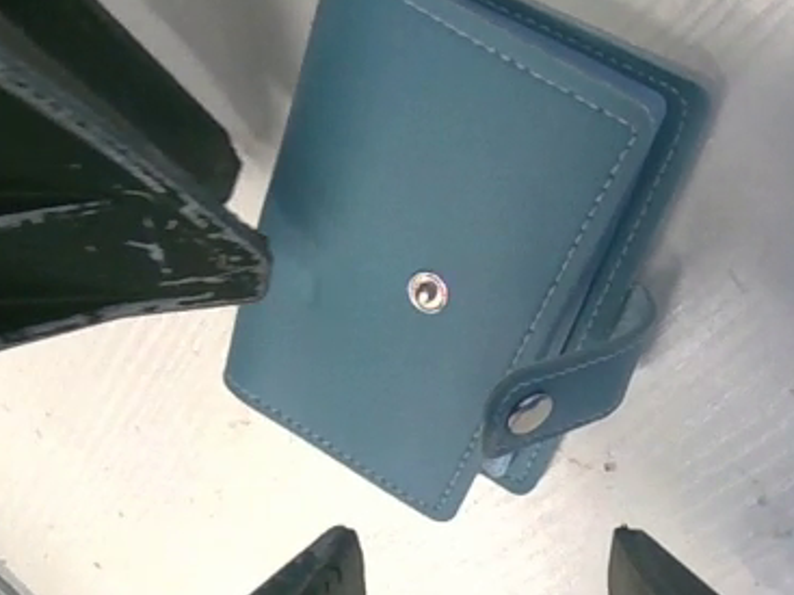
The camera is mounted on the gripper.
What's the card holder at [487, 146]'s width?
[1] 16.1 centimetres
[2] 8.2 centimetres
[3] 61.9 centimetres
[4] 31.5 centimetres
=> 2
